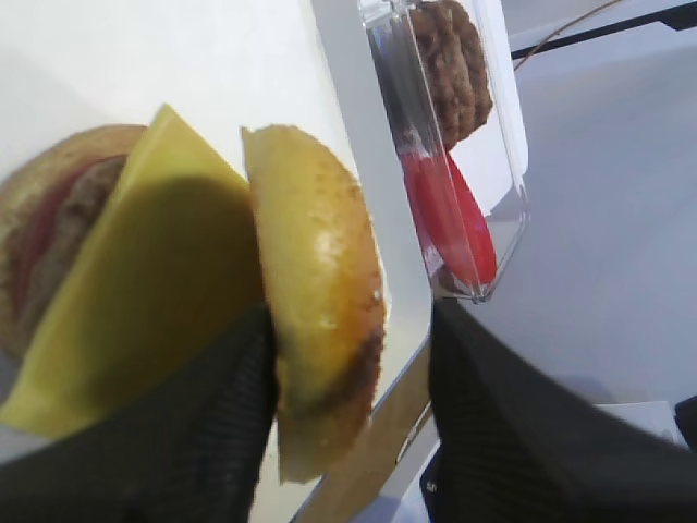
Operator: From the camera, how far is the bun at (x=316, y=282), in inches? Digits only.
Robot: 4
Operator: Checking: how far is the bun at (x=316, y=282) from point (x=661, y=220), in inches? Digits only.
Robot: 50
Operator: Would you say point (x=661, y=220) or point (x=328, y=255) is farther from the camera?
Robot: point (x=661, y=220)
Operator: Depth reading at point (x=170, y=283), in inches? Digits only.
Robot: 6
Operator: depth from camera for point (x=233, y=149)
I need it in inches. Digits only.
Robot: 9
